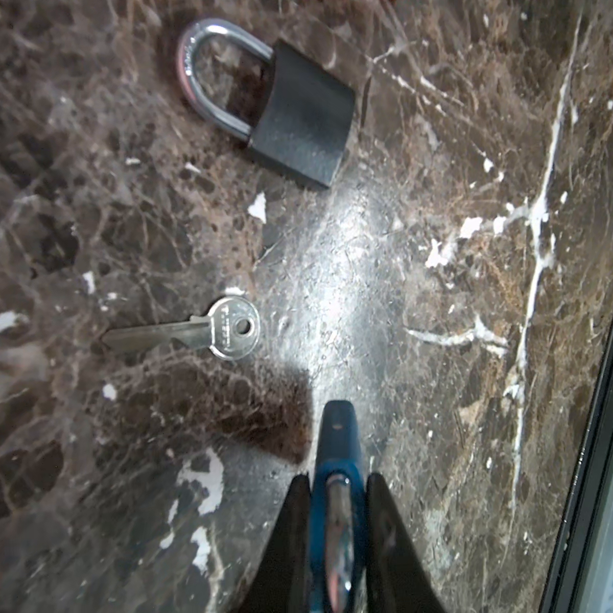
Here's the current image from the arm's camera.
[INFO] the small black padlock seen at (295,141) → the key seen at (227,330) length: 5.8 cm
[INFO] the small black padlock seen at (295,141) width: 2.9 cm
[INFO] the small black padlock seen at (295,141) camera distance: 10.2 cm
